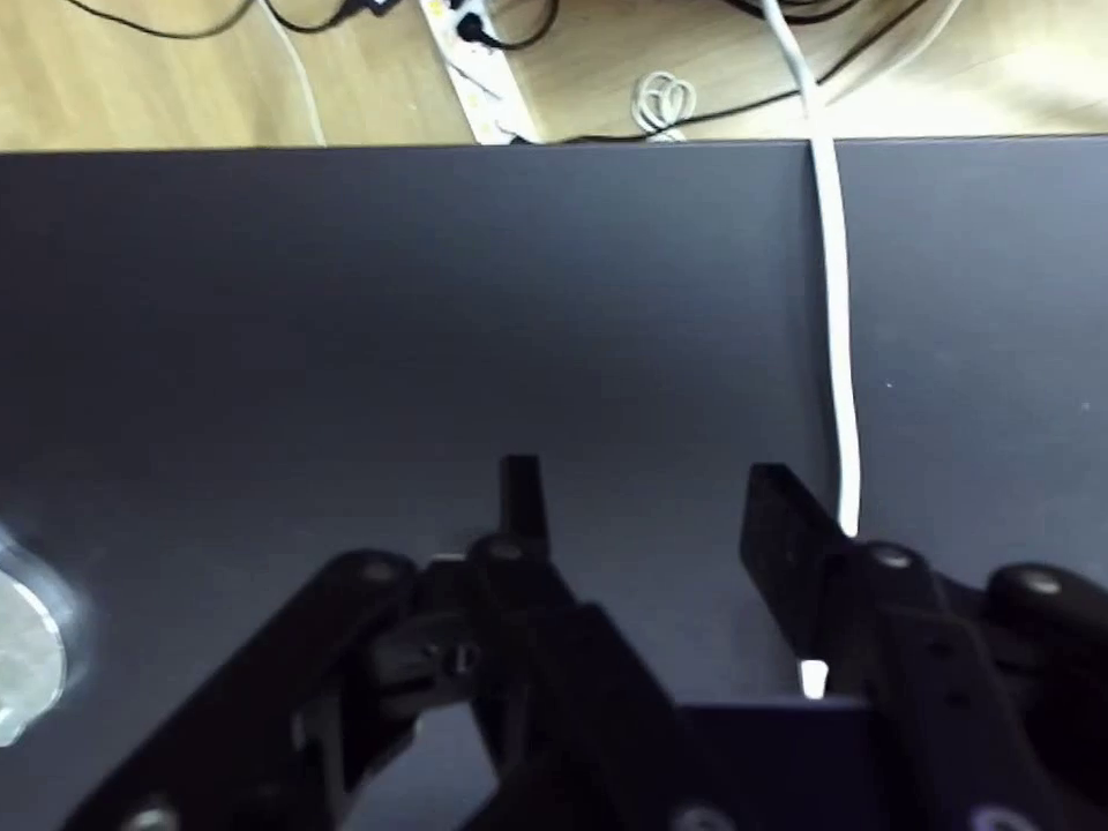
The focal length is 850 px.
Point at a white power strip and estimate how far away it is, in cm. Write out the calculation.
Position in the image: (477, 65)
Edge pixels: (452, 81), (506, 59)
Span in pixels = sqrt((506 - 452)^2 + (81 - 59)^2) = 58 px
Actual span: about 8.3 cm
Distance from the camera = focal length * actual span / span in pixels = 850 * 8.3 / 58 = 121.6 cm
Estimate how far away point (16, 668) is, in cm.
65.6
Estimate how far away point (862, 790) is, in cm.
8.4
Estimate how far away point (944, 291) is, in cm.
44.8
